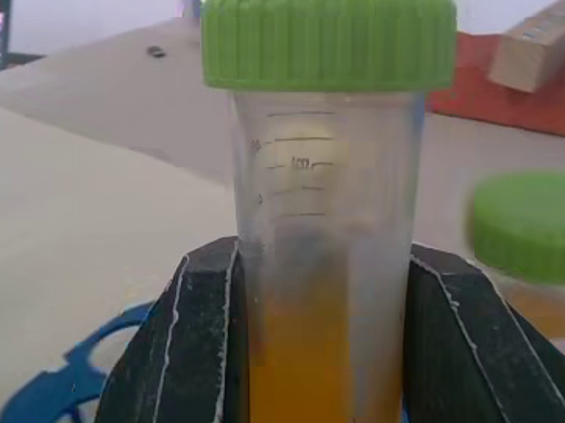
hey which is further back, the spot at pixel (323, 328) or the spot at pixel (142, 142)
the spot at pixel (142, 142)

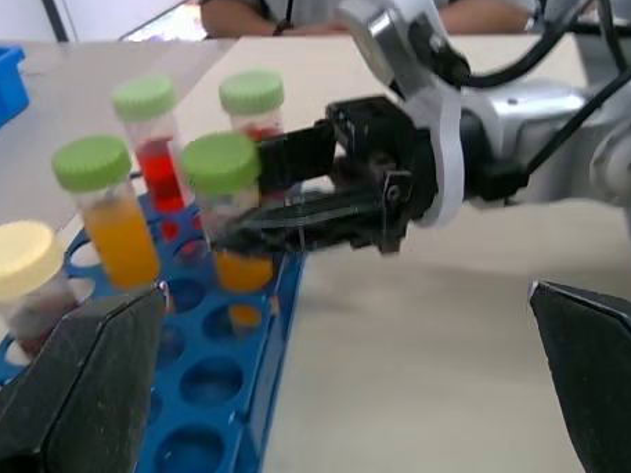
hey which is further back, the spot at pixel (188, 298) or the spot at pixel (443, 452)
the spot at pixel (188, 298)

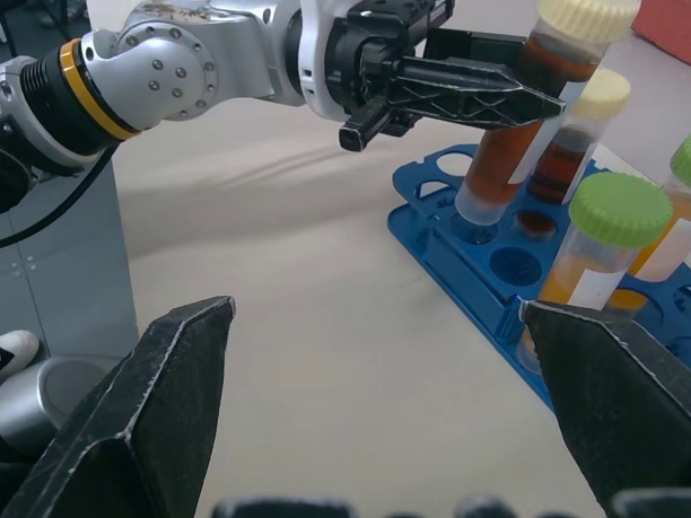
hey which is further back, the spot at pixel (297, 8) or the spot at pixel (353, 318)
the spot at pixel (353, 318)

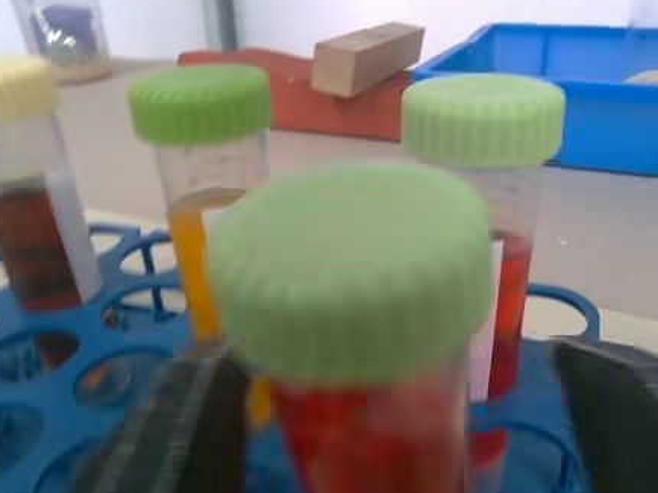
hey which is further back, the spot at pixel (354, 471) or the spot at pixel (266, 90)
the spot at pixel (266, 90)

